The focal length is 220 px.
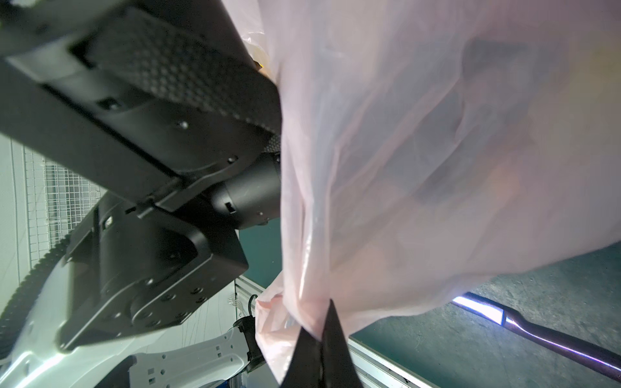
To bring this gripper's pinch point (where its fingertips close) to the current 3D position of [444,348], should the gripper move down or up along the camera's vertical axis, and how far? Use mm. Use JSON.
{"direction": "down", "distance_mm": 148}

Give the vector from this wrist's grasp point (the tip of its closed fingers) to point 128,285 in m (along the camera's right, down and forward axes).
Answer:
(-0.085, -0.009, 0.004)

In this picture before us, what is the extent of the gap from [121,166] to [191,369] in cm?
35.7

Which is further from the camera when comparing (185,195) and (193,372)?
(193,372)

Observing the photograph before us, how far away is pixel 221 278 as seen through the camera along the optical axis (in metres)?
0.12

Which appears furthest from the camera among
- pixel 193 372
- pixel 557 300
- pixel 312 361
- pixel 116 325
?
pixel 193 372

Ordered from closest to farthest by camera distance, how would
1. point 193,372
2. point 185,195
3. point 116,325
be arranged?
point 185,195 < point 116,325 < point 193,372

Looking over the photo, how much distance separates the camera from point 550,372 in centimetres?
21.4

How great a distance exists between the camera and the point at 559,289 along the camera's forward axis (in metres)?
0.21

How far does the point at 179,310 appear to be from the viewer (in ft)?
0.43

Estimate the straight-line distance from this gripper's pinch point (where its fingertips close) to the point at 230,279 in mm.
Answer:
62

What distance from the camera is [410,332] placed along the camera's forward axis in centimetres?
31.6

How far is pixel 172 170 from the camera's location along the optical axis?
7.9 cm

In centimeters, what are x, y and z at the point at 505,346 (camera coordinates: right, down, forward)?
(20.6, 16.5, 23.9)

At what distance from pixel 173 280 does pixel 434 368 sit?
349 mm

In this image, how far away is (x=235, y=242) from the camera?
0.13 m

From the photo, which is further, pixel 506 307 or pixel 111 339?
pixel 506 307

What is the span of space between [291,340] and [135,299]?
0.08 metres

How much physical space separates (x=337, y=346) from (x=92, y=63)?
9.4 cm

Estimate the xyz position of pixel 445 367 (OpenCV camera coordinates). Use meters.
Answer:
(0.166, 0.222, 0.284)

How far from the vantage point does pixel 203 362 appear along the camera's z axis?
1.038 ft

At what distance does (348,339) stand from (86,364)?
36.8cm

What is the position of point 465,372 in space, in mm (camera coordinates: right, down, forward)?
(182, 215, 268)

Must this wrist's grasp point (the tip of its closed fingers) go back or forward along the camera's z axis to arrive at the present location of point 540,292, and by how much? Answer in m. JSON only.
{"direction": "forward", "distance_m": 0.123}

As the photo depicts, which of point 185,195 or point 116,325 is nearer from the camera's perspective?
point 185,195

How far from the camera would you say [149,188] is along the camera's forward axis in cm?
8.2
